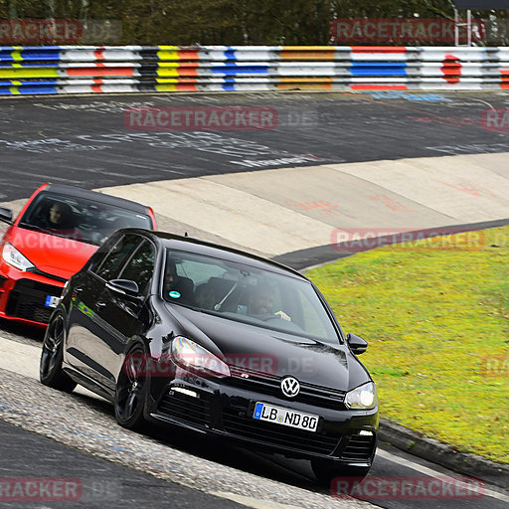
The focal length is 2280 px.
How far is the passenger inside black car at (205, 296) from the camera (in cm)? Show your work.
Edges: (205, 283), (205, 309)
Real span ≈ 19.6 cm
Apparent span = 309 - 283 = 26 px
Distance = focal length × real span / apparent span = 2280 × 19.6 / 26 = 1718.8 cm
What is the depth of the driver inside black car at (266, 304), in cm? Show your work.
Edges: (248, 313), (287, 314)
Real span ≈ 30.4 cm
Apparent span = √((287 - 248)² + (314 - 313)²) = 39 px
Distance = focal length × real span / apparent span = 2280 × 30.4 / 39 = 1777.2 cm
